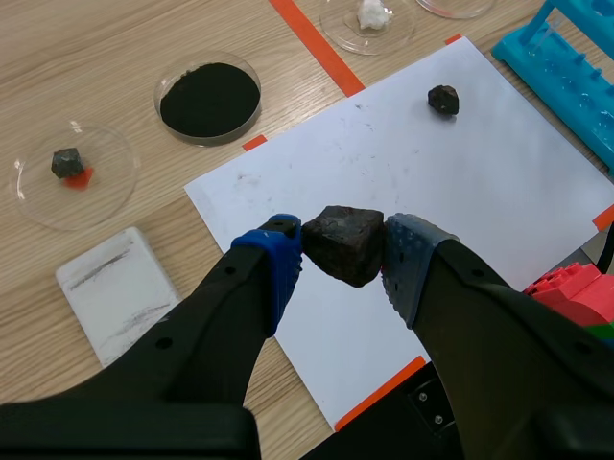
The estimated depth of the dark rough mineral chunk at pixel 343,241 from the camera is 5.3 inches.
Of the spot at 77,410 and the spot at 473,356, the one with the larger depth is the spot at 473,356.
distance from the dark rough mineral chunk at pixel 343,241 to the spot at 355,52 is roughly 10.9 inches
